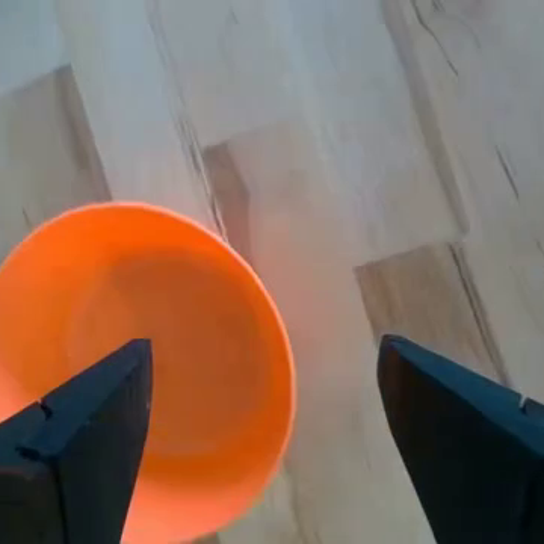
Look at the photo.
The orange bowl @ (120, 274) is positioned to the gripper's left.
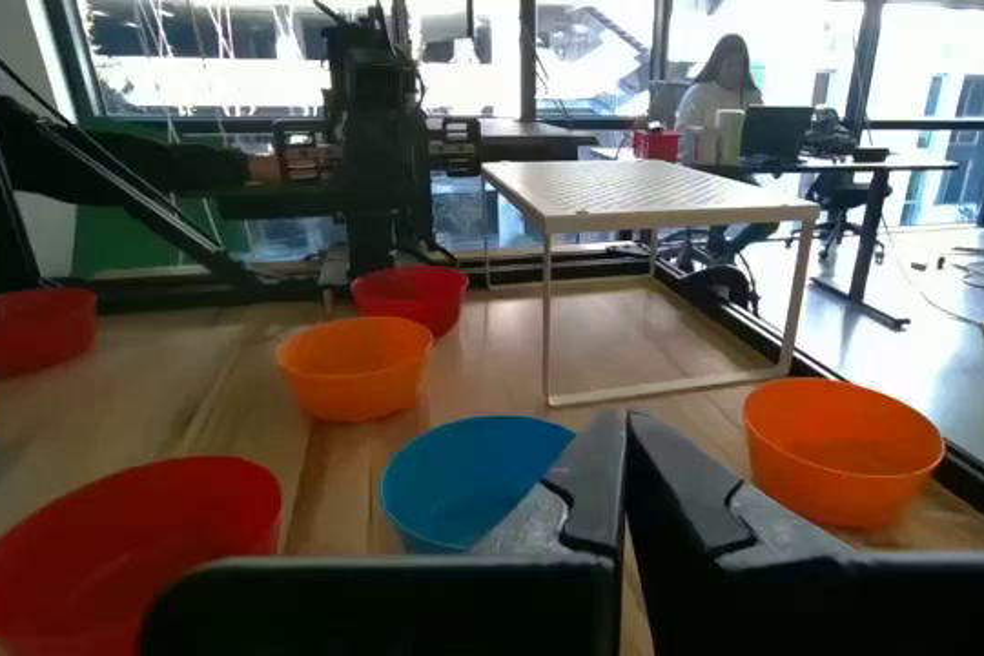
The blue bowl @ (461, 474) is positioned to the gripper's left.
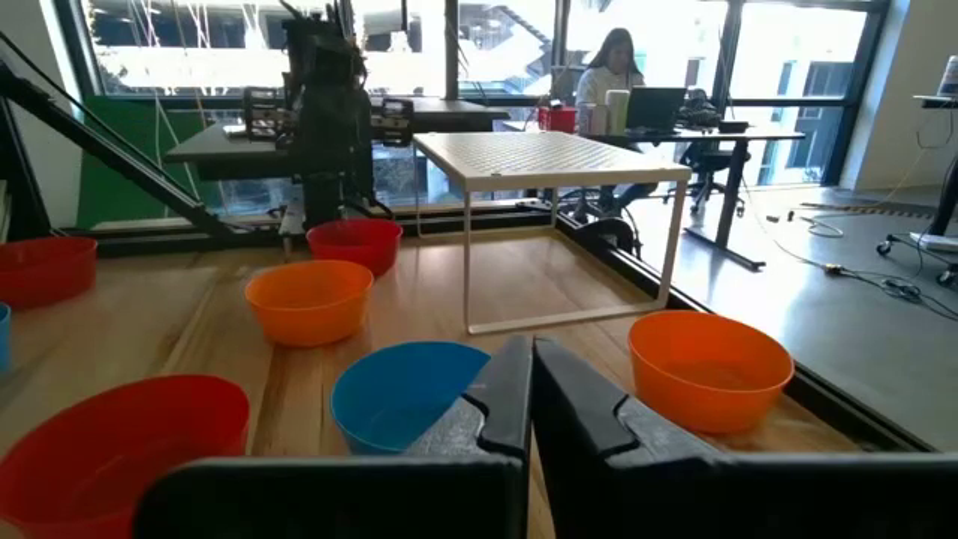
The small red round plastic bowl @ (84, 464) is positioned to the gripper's left.
